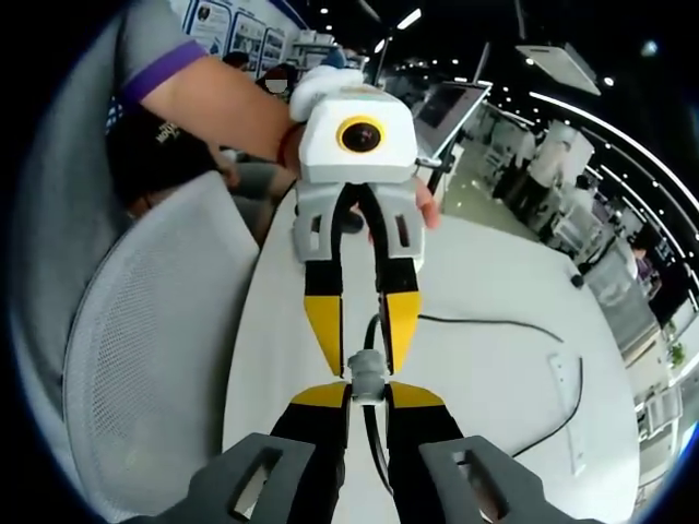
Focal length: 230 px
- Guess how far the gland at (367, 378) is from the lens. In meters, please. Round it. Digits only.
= 0.11
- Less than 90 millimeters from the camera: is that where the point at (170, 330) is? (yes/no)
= no
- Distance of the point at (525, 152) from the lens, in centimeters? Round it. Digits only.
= 263
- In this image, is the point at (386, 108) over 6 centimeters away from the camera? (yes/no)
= yes
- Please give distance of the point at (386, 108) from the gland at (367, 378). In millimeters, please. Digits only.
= 143
